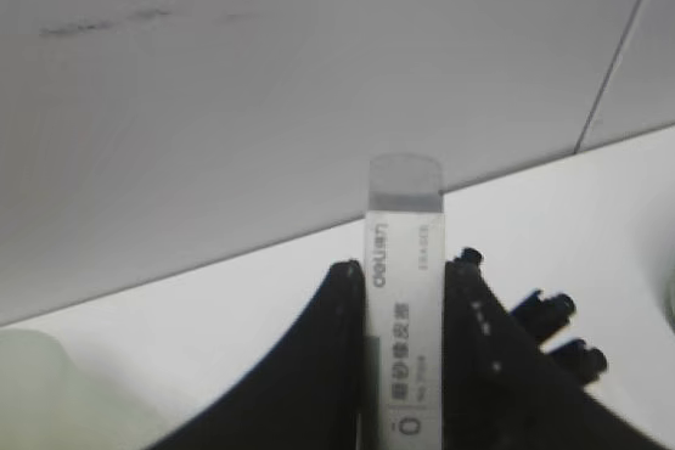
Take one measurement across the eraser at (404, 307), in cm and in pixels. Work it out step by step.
Physical size ≈ 1.3 cm
Edge pixels: (365, 307), (442, 307)
Size in the image = 442 - 365 = 77 px
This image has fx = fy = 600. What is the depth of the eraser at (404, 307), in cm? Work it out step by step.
Distance from the camera = focal length * physical size / size in the image = 600 * 1.3 / 77 = 10.1 cm
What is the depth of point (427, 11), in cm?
26.6
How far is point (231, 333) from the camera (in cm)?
30.2
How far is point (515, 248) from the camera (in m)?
0.345
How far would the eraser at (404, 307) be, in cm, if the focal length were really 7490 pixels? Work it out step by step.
Distance from the camera = focal length * physical size / size in the image = 7490 * 1.3 / 77 = 126.5 cm
